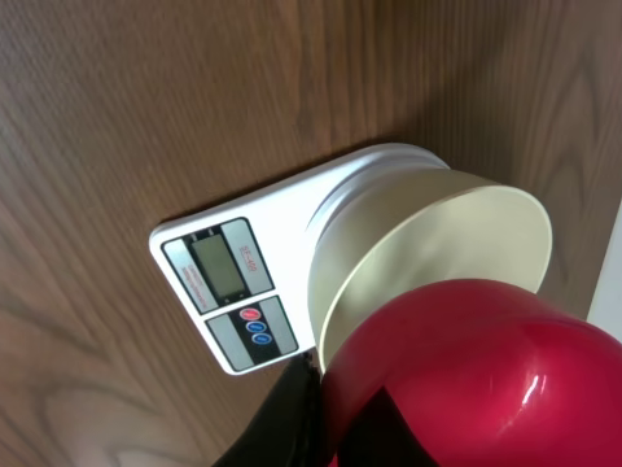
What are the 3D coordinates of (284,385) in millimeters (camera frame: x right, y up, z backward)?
(-5, -29, -82)

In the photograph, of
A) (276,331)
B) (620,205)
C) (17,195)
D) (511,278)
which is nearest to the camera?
(17,195)

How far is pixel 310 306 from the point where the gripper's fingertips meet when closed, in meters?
0.152

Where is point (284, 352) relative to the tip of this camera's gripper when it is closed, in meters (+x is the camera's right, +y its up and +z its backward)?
(-0.025, -0.063, -0.251)

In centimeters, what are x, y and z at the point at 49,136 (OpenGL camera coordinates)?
(-13.3, 4.9, -22.0)

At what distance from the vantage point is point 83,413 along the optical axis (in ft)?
1.064

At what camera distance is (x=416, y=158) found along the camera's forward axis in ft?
0.932

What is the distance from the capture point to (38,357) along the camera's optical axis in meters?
0.285

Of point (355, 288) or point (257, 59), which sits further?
point (355, 288)

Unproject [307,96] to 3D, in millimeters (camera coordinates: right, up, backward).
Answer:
(-2, 84, -260)

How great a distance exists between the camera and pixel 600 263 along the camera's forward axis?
1.722 ft

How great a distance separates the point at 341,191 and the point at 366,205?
3.6 cm

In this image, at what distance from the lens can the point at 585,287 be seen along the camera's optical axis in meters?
0.539

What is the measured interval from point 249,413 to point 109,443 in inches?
4.66

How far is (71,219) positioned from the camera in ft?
0.808

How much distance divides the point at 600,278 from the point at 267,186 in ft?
1.636

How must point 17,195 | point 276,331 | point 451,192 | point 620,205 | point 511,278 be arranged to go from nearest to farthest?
point 451,192 < point 17,195 < point 511,278 < point 276,331 < point 620,205

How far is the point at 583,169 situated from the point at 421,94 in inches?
9.03

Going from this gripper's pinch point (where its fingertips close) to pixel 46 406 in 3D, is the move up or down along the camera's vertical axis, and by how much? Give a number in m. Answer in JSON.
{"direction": "down", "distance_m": 0.090}

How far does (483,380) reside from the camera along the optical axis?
0.325 ft

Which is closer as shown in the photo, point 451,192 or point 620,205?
point 451,192

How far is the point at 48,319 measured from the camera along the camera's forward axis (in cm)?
27.3

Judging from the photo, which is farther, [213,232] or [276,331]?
[276,331]

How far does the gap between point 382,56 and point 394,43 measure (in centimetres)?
1.1

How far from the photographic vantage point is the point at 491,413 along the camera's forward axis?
10.0cm

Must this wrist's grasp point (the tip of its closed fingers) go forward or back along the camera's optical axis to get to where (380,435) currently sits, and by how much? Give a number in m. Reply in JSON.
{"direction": "back", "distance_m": 0.031}

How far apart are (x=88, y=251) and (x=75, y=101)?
8.9cm
